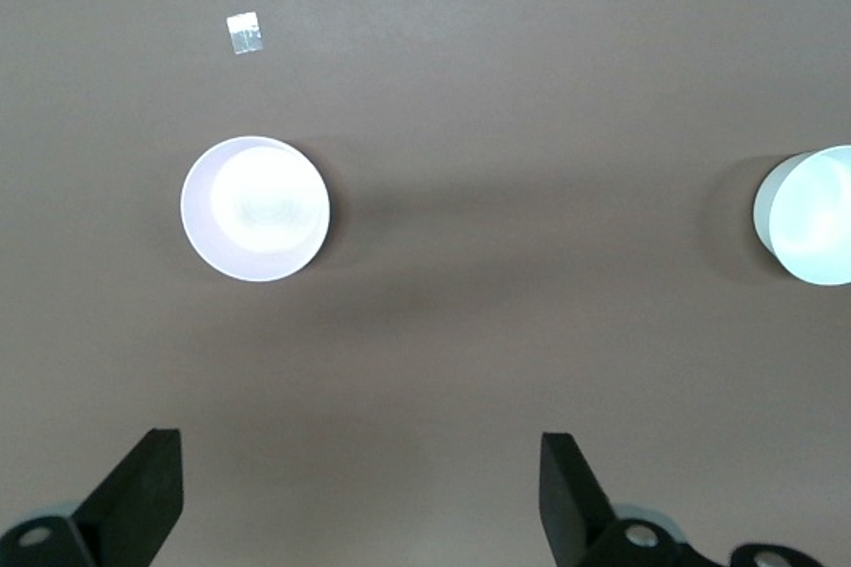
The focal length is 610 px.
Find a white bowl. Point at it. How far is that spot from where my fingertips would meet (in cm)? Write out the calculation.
Where the fingertips would meet: at (363, 444), depth ≈ 16.4 cm
White bowl: at (825, 214), depth ≈ 53.0 cm
Ahead = object depth − fingertip depth = 53.0 − 16.4 = 36.6 cm
Right of the fingertips ≈ 38.2 cm
Down from the fingertips ≈ -6.2 cm
Straight-line distance = √(ahead² + right² + down²) = √(36.6² + 38.2² + (-6.2)²) = 53.3 cm
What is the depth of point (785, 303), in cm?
55.7
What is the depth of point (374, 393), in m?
0.571
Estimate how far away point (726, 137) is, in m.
0.522
